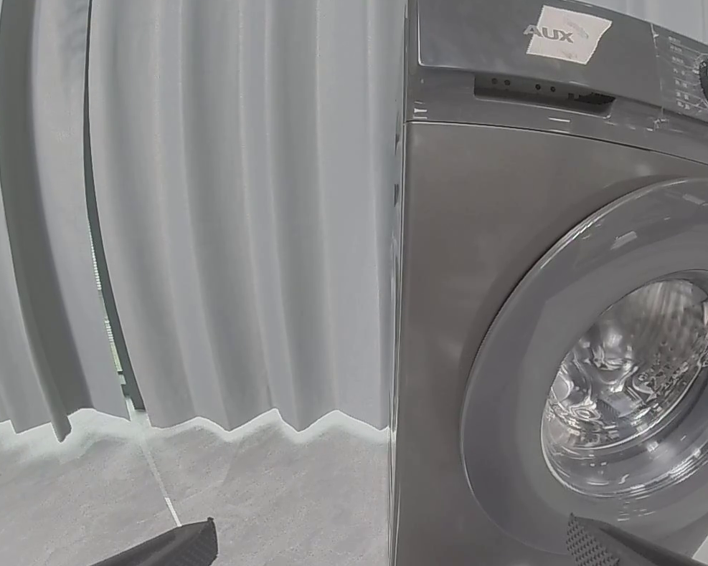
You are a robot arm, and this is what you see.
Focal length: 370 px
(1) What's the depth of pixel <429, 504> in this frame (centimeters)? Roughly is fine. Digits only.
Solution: 38
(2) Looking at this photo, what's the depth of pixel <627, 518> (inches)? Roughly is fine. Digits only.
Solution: 13
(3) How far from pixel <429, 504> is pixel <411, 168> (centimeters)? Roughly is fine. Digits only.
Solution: 36
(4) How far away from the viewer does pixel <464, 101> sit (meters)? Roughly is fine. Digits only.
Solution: 0.27
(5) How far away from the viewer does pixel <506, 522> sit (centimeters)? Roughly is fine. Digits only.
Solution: 35
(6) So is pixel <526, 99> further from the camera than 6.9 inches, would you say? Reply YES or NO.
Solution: YES.
